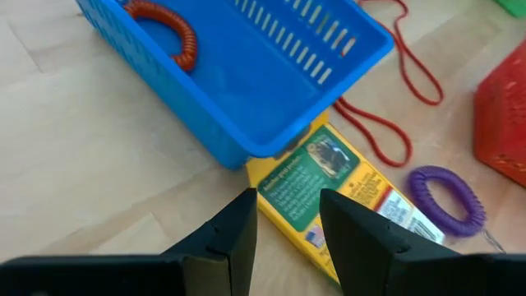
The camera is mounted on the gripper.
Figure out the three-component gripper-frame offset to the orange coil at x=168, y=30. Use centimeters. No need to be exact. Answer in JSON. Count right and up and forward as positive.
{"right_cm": -7, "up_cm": 7, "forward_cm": 9}
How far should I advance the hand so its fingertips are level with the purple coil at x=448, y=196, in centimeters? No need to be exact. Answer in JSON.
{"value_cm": 7}
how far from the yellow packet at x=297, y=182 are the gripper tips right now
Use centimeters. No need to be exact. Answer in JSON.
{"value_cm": 3}
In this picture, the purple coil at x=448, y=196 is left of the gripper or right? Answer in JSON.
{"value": "right"}
